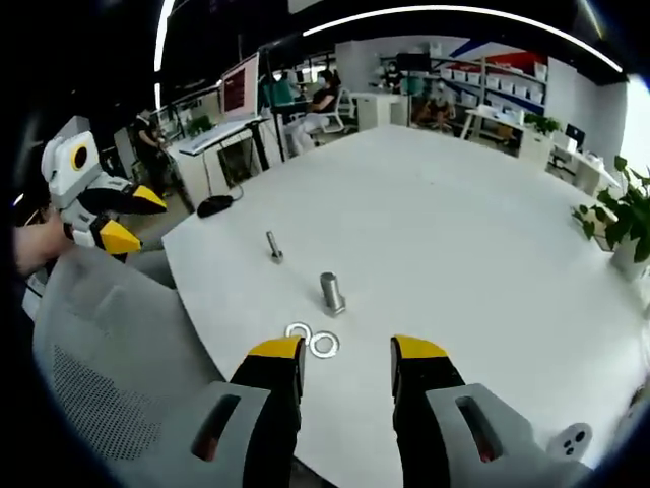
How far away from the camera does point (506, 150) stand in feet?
9.04

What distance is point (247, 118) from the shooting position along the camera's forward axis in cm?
61.6

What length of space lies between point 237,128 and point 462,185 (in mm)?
693

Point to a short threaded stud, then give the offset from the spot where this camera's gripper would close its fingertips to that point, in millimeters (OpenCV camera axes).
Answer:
[331, 292], offset (-22, 1, 112)

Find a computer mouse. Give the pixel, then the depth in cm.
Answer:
(215, 205), 48.7 cm

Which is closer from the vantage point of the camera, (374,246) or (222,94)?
(374,246)

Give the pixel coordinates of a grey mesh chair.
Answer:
(112, 376)

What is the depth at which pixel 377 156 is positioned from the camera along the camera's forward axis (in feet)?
2.18

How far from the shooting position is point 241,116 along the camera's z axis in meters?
0.64

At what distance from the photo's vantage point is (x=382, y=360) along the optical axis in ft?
0.71

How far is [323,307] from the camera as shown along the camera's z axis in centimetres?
27.8

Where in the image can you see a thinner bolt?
(273,245)

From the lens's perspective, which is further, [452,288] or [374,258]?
[374,258]

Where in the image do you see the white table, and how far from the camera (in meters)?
(457,244), 0.338 meters

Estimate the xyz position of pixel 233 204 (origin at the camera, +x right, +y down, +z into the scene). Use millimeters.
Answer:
(-289, -102, 518)

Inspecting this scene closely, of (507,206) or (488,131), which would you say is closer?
(507,206)

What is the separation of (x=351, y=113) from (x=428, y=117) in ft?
5.25

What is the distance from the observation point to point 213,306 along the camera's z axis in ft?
0.94

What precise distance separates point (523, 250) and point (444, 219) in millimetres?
183

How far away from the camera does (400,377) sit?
70 mm

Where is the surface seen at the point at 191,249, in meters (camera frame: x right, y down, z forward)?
(-0.335, 0.015, 0.397)

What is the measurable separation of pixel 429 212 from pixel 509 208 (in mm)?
235
